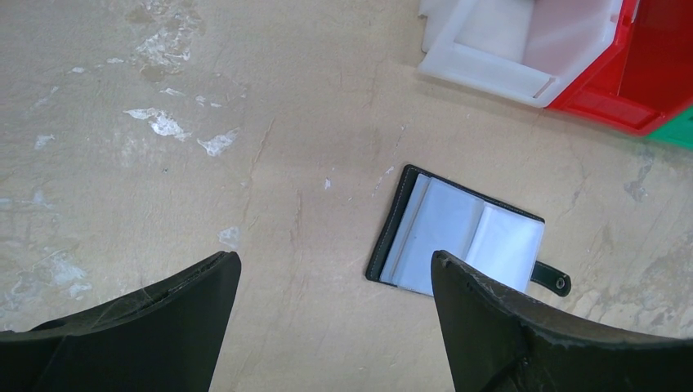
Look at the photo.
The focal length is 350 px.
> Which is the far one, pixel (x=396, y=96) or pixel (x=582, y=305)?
pixel (x=582, y=305)
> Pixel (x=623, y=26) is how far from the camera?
0.243 m
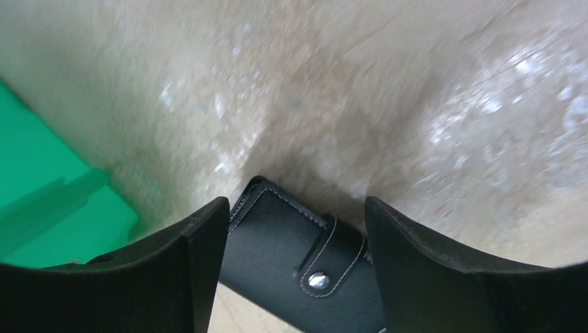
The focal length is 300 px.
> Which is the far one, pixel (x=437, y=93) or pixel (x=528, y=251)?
pixel (x=528, y=251)
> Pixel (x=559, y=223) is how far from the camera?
0.137 m
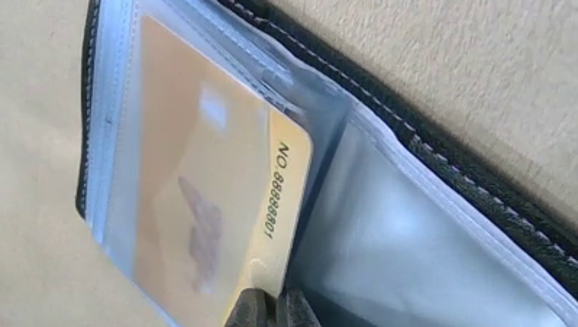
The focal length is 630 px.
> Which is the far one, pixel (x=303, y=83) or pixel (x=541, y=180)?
pixel (x=303, y=83)
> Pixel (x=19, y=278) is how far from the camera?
0.291 m
